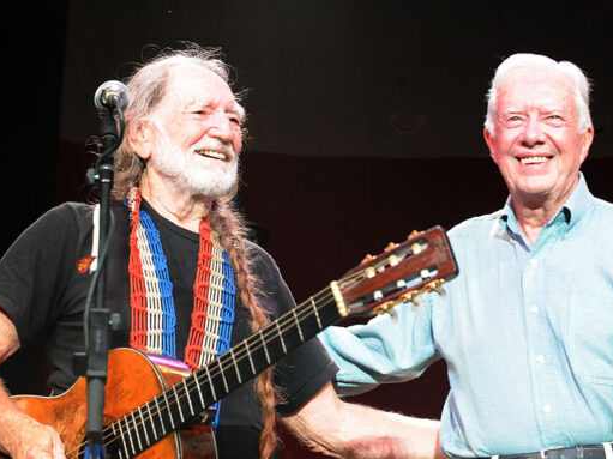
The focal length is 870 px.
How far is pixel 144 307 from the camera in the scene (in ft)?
8.80

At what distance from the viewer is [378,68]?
4938 millimetres

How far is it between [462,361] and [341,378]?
0.51m

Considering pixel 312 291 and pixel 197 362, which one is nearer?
pixel 197 362

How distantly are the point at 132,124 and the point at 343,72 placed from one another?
218cm

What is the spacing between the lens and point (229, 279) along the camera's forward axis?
2.86 meters

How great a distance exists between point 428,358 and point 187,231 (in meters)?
0.91

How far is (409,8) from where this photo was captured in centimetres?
488

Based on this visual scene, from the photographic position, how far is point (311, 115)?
5.05 metres

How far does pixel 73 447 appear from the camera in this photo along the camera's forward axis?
246cm

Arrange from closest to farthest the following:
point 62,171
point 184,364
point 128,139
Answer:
point 184,364 → point 128,139 → point 62,171

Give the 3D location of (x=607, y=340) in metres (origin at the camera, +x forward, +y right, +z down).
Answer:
(2.38, 0.83, 0.31)

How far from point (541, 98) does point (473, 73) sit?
7.43 ft

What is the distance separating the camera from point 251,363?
7.63 feet

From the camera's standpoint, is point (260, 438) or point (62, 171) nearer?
point (260, 438)

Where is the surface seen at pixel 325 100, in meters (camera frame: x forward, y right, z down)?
(5.03, 0.11, -0.75)

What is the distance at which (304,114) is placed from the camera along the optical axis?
5.05 metres

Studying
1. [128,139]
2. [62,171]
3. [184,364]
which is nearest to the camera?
[184,364]

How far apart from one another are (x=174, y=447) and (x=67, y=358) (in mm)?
473

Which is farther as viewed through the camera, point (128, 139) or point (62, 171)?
point (62, 171)

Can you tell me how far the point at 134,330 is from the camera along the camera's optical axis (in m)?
2.65

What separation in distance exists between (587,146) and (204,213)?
4.23 ft

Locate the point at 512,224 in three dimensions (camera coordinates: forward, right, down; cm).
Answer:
(269, 64, -1)
